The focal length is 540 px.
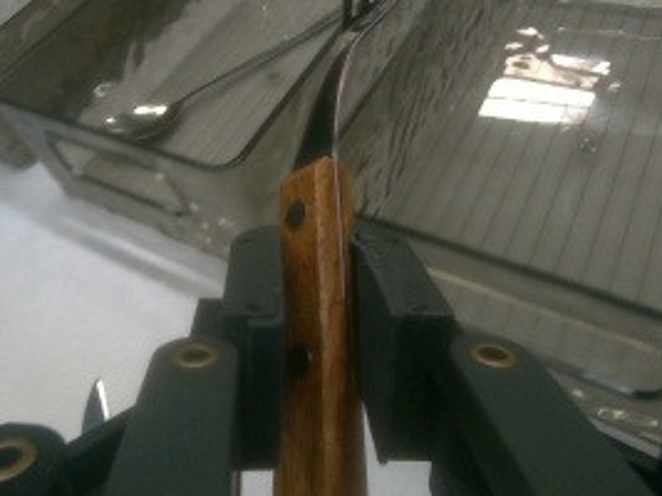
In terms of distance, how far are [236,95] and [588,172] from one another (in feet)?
0.655

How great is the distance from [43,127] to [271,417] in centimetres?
22.1

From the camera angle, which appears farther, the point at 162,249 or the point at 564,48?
the point at 564,48

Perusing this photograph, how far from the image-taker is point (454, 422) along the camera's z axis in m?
0.069

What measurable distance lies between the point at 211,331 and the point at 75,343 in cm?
20.2

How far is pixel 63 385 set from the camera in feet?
0.766

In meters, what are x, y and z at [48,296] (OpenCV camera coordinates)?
(-0.145, 0.025, 0.263)

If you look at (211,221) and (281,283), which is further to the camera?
(211,221)

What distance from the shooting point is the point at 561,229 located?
0.824ft

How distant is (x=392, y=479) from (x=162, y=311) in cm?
12.6

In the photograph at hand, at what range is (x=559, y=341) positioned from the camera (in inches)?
6.84

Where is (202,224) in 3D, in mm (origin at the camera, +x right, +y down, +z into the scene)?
(-58, -11, 236)

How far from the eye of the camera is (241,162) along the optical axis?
0.637 ft

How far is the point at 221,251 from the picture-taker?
0.836ft

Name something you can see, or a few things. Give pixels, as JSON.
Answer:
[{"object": "fork", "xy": [326, 120]}]

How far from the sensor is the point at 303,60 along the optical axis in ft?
1.128

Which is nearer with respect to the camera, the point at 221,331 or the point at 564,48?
the point at 221,331

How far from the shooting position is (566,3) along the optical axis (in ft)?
1.121
